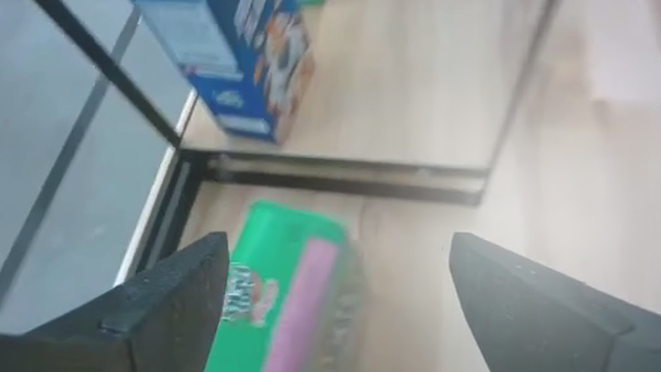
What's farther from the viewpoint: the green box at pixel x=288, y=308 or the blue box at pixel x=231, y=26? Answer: blue box
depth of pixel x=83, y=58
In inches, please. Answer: 69.0
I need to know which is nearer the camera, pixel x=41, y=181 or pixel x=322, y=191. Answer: pixel x=322, y=191
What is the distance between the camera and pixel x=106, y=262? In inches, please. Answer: 50.8
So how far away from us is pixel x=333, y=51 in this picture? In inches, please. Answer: 11.6
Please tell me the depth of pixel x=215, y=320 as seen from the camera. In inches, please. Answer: 3.7
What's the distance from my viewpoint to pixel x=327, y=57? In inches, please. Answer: 11.5
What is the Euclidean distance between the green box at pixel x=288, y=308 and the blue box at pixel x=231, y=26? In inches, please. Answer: 4.9
